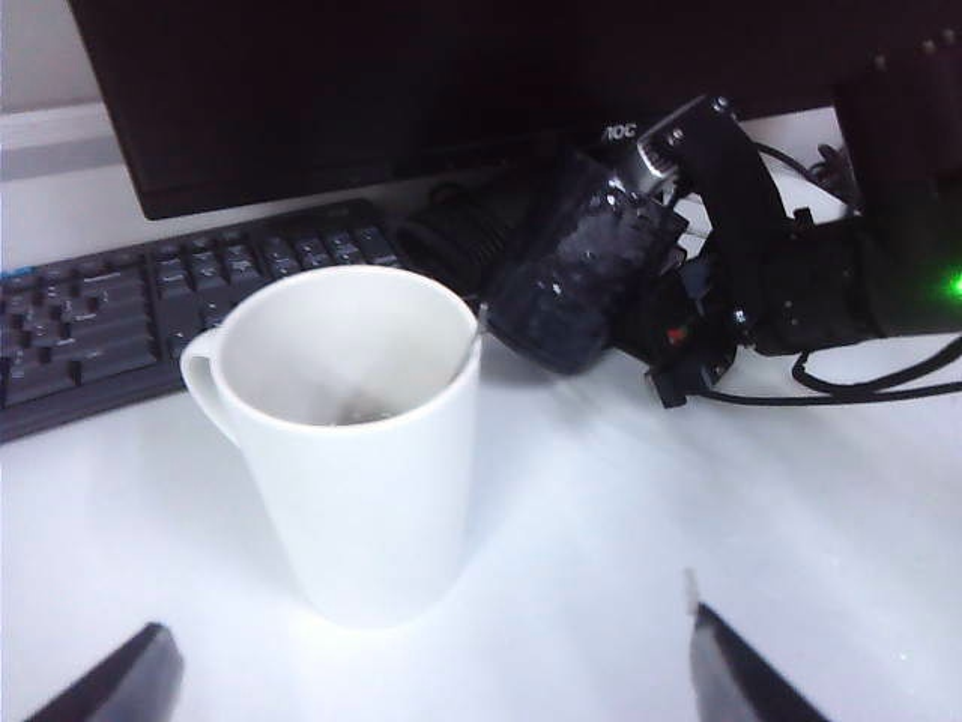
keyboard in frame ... Yes.
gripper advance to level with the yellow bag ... Not in view.
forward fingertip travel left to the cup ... 9.3 cm.
